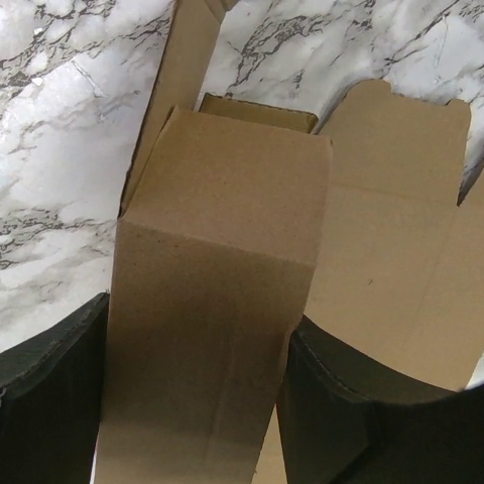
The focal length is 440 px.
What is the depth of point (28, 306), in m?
0.21
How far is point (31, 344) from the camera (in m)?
0.10
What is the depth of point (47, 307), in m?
0.21
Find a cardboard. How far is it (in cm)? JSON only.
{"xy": [217, 241], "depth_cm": 9.8}
